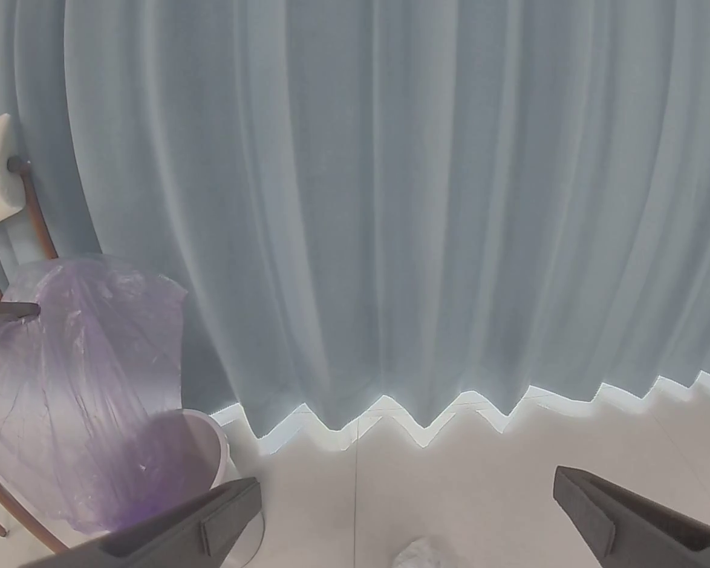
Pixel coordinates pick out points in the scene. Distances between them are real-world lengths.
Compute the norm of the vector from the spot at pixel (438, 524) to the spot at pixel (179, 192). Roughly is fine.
About 69 cm
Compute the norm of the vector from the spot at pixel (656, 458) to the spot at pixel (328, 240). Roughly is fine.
About 85 cm
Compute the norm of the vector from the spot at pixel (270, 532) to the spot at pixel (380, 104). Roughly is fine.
About 74 cm
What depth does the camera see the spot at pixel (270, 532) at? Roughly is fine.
About 48 cm
